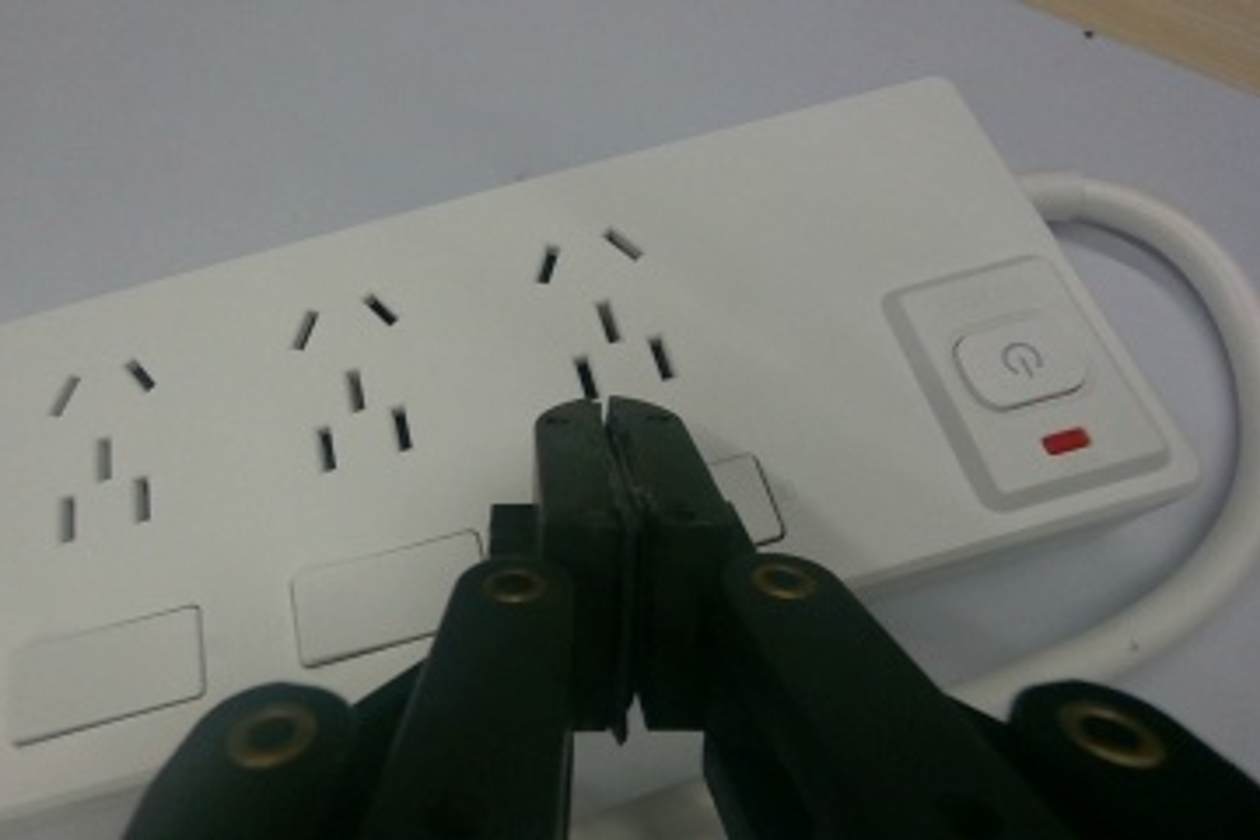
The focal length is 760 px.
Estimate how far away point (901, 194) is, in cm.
13.3
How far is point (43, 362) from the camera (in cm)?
13.7
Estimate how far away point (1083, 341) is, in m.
0.117
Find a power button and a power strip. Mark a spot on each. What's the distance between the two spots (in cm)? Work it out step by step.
Power button: at (1023, 365), depth ≈ 11.6 cm
Power strip: at (176, 477), depth ≈ 12.5 cm
Offset across the image ≈ 13.5 cm
Depth offset = 12.5 − 11.6 = 0.9 cm
Total distance = √(offset across the image² + depth offset²) = √(13.5² + 0.9²) = 13.5 cm
